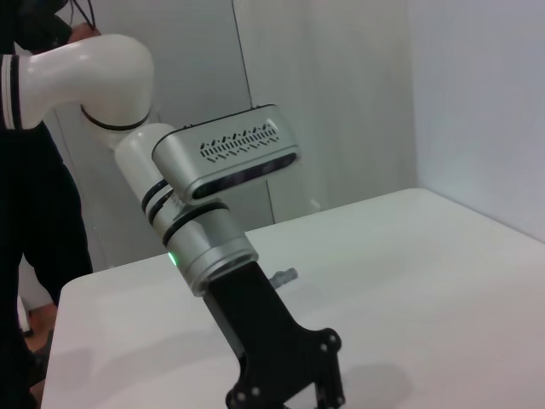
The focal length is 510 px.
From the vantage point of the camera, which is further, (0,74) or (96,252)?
(96,252)

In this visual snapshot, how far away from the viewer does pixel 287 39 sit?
1619 millimetres

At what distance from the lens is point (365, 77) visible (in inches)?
48.58

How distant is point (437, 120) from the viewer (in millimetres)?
780

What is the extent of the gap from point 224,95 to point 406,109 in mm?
1132

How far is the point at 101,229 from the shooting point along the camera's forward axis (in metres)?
2.112

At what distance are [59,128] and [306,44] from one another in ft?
3.360

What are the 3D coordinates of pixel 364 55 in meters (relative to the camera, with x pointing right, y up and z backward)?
(0.202, 0.354, -1.216)

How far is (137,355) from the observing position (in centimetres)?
54.5

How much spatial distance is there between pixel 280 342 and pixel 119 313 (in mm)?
338

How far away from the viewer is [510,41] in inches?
23.82

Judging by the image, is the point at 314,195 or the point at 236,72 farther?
the point at 236,72

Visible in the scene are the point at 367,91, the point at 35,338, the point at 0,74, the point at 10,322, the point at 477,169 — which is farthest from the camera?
the point at 35,338

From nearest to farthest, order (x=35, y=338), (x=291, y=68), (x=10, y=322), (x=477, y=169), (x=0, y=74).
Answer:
1. (x=0, y=74)
2. (x=477, y=169)
3. (x=10, y=322)
4. (x=291, y=68)
5. (x=35, y=338)

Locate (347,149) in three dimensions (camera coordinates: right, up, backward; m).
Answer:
(0.191, 0.156, -1.410)

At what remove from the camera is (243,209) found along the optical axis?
2.262m

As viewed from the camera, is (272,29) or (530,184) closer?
(530,184)

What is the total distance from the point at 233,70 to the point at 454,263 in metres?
1.621

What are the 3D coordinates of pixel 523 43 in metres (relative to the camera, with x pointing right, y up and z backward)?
(0.276, 0.184, -0.587)

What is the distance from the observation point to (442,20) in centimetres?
71.2

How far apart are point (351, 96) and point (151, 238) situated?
1.186 metres

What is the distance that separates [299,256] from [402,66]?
0.577 metres

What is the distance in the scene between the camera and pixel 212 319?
58.5 centimetres
